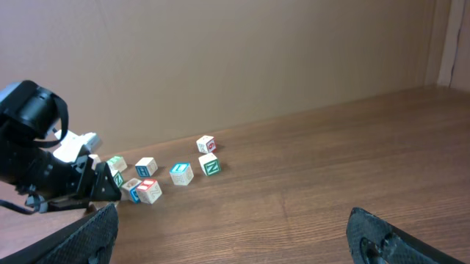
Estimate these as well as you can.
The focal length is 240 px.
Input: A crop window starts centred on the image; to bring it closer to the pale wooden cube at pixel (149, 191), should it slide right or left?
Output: left
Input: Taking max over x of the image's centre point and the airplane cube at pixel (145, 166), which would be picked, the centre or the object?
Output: the centre
